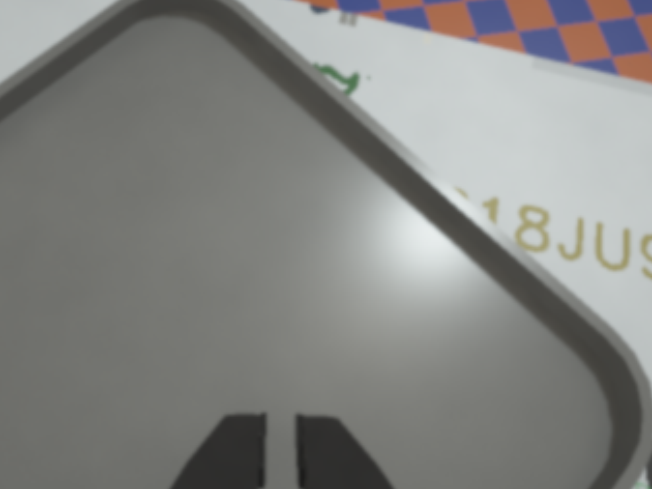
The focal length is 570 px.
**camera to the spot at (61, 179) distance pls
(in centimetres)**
18.5 centimetres

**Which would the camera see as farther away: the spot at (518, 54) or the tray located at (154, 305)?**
The spot at (518, 54)

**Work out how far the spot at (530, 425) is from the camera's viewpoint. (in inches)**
7.3 inches

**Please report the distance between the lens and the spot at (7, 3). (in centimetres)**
20.6 centimetres

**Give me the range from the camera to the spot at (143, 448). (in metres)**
0.164 metres

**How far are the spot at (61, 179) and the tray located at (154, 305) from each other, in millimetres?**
55 millimetres

